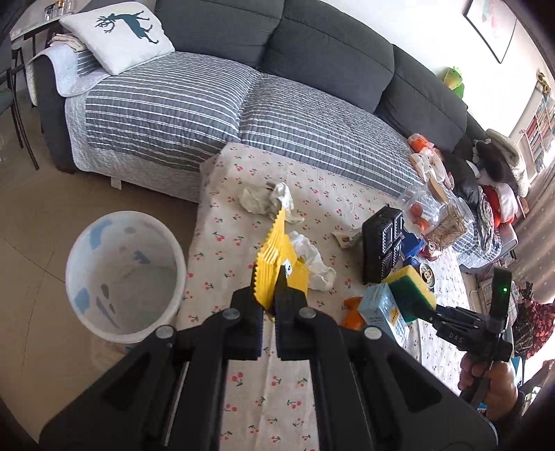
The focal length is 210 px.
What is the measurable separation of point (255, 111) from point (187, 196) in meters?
0.31

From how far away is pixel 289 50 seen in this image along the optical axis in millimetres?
673

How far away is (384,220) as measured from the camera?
0.30 meters

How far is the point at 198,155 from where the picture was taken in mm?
475

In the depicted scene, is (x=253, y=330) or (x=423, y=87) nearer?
(x=253, y=330)

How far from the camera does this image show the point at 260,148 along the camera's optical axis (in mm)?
466

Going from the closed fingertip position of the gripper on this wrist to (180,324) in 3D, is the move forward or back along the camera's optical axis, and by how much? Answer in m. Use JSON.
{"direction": "forward", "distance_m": 0.087}

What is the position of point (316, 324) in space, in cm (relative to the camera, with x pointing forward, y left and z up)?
(6.7, -1.7, -3.7)

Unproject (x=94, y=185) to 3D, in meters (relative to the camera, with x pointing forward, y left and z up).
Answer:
(0.594, 0.649, 0.123)

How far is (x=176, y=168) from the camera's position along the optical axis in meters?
0.51

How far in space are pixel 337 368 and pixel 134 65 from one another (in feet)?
2.53

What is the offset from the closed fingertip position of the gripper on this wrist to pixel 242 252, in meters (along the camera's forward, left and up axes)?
(0.170, 0.037, -0.013)

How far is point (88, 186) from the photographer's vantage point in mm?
583

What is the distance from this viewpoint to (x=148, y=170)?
51.7 centimetres

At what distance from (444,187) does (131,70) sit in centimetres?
119.1

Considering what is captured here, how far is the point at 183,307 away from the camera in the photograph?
0.756ft

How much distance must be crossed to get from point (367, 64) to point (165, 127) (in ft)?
2.88

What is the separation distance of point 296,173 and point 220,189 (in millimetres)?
169

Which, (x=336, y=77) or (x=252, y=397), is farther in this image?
(x=336, y=77)

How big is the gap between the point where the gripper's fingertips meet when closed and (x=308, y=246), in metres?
0.19

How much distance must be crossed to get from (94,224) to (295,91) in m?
0.72

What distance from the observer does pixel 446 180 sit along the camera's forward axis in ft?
2.21

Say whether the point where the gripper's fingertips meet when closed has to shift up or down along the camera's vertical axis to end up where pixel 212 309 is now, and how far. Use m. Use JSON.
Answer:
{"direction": "down", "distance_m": 0.076}

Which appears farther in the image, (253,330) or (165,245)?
(165,245)

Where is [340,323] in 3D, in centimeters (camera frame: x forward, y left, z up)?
(27.3, -10.5, -15.3)

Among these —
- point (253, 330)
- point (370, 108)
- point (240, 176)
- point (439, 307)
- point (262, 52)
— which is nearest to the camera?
point (253, 330)

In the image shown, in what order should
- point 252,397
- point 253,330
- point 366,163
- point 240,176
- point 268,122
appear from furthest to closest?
point 366,163, point 268,122, point 240,176, point 252,397, point 253,330
